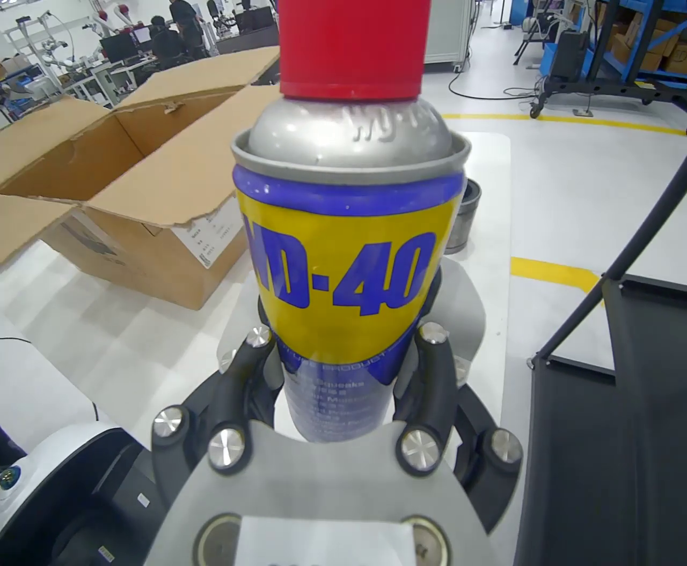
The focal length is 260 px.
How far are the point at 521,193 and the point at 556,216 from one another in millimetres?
210

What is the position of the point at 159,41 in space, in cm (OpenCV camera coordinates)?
(-247.9, -329.7, 329.9)

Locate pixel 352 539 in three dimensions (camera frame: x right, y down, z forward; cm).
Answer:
(0.3, 4.7, 4.2)

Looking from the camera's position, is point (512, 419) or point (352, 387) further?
point (512, 419)

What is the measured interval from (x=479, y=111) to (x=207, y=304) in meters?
2.476

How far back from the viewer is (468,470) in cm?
6.6

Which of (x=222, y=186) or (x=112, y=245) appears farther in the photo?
(x=112, y=245)

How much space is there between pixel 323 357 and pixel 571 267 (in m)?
1.248

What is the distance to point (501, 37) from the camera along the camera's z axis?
11.292 feet

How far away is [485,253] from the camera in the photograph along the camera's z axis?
0.916 feet

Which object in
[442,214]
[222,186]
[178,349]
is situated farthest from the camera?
[178,349]

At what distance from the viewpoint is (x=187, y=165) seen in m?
0.193

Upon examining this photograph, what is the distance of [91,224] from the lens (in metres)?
0.221

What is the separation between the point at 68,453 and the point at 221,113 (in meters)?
0.711

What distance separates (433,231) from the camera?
0.202ft

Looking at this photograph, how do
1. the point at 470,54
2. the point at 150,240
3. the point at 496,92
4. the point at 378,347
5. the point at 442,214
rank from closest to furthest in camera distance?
the point at 442,214
the point at 378,347
the point at 150,240
the point at 496,92
the point at 470,54

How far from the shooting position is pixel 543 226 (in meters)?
1.076

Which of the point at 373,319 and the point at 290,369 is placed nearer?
the point at 373,319

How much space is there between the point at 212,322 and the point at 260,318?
8.99 inches

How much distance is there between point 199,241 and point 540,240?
1271 mm

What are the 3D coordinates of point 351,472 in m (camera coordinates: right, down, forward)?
(0.003, 0.043, 0.053)

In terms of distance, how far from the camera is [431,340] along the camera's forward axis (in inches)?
3.27

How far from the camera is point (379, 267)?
0.061 metres
